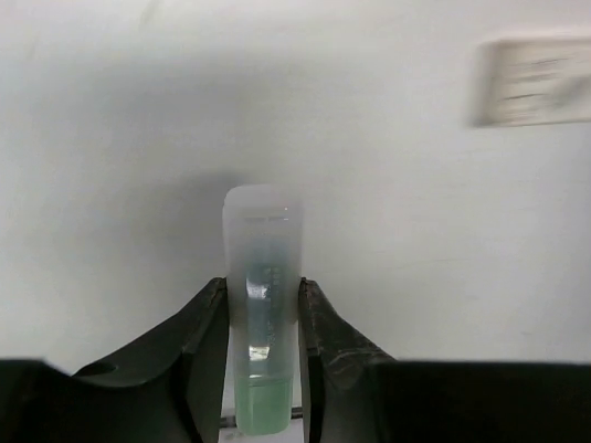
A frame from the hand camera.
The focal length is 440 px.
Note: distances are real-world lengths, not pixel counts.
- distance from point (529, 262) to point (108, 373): 224 millimetres.
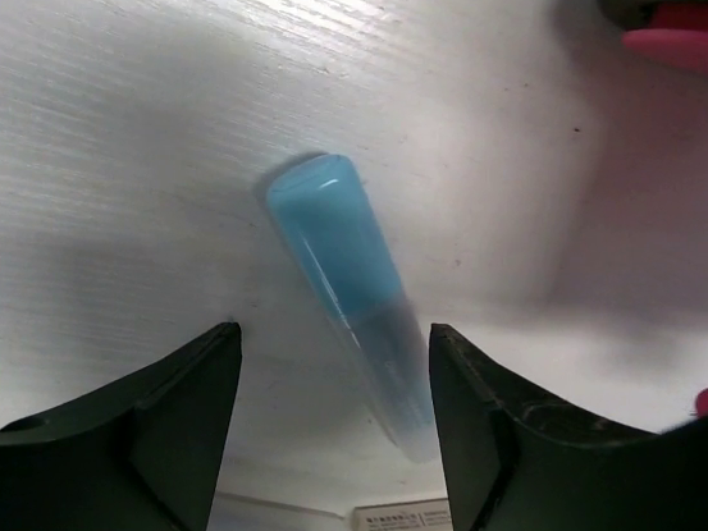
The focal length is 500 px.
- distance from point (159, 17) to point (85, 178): 42 millimetres.
